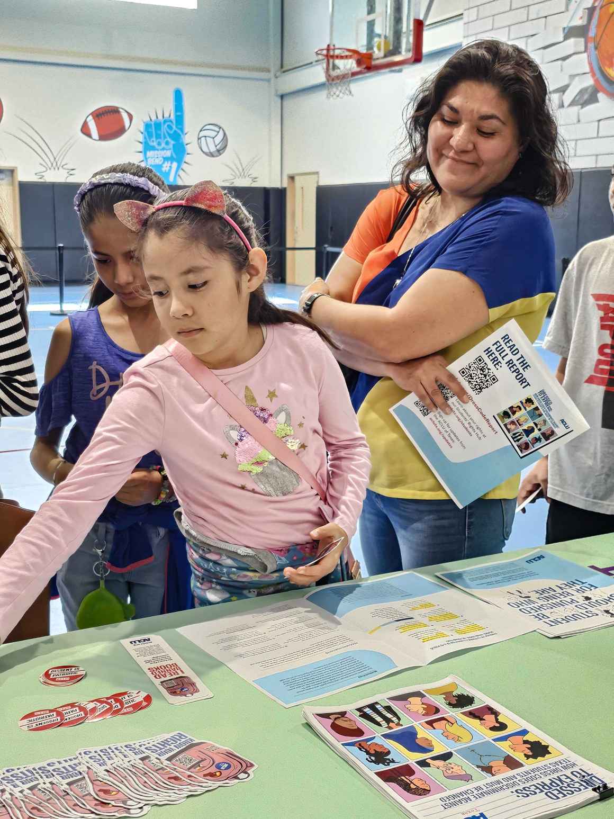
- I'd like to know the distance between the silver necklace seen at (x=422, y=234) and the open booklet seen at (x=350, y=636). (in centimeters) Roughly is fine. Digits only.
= 68
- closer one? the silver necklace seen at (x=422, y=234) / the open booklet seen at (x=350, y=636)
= open booklet
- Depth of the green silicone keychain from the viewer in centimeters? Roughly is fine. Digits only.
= 178
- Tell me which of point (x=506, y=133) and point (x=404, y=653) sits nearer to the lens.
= point (x=404, y=653)
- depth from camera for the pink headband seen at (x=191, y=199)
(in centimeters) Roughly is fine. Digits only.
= 159
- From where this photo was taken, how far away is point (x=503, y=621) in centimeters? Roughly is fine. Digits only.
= 158
